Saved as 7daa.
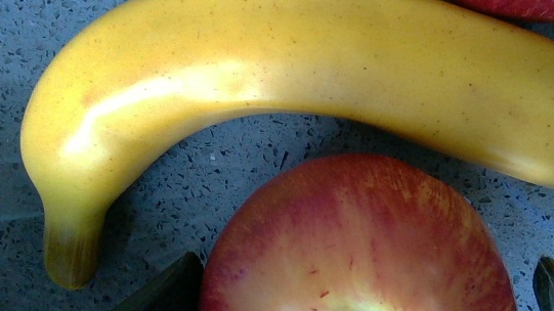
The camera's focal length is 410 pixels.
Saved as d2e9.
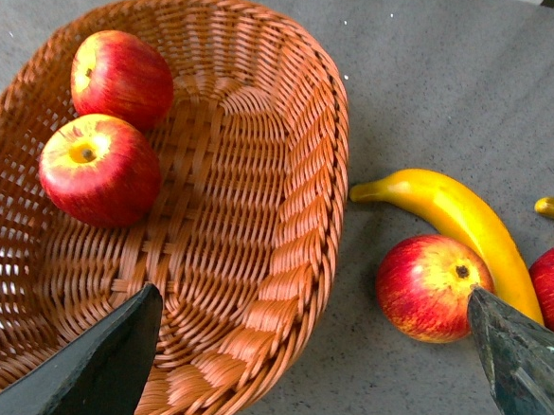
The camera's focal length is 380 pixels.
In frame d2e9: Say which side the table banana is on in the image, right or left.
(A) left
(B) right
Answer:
(B) right
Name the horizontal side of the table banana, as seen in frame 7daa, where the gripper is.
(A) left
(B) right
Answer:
(B) right
